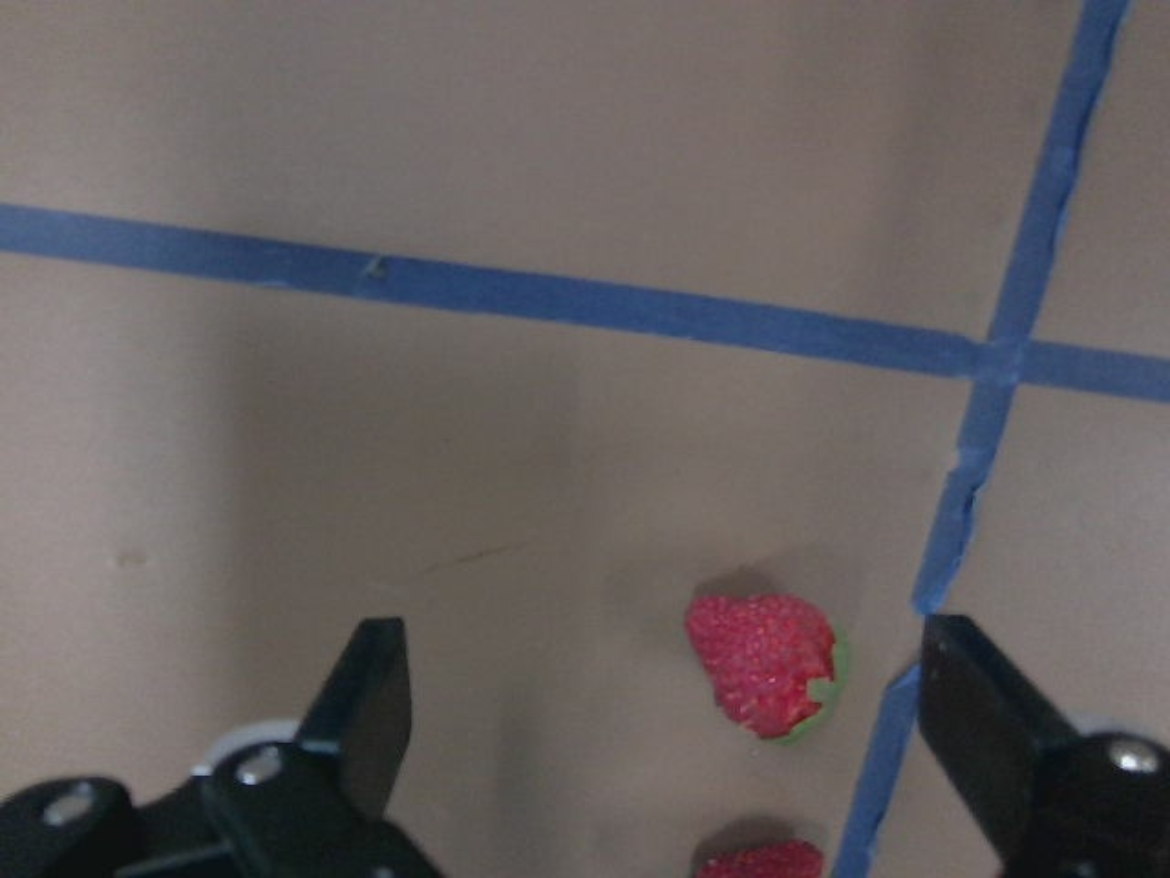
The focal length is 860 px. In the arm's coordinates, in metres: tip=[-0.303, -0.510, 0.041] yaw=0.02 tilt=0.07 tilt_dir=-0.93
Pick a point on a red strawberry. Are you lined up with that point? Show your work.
Red strawberry: pixel (761, 644)
Spot straight below the gripper: (645, 555)
Error right in the picture ≈ 0.023 m
Error up in the picture ≈ -0.012 m
Picture right, in the arm's axes = (cos(yaw), sin(yaw)) = (cos(0.02), sin(0.02)) = (1.000, 0.020)
Picture up, in the arm's axes = (-sin(yaw), cos(yaw)) = (-0.020, 1.000)
Move = error right · picture right + error up · picture up = 0.023 · (1.000, 0.020) + (-0.012) · (-0.020, 1.000) = (0.023, -0.012) m
Goal = tip + move = (-0.303, -0.510) + (0.023, -0.012) = (-0.280, -0.522) m
Length of the move = √(0.023² + (-0.012)²) = 0.026 m
Lined up (within 0.02 m)? 0.026 ≥ 0.02, so no
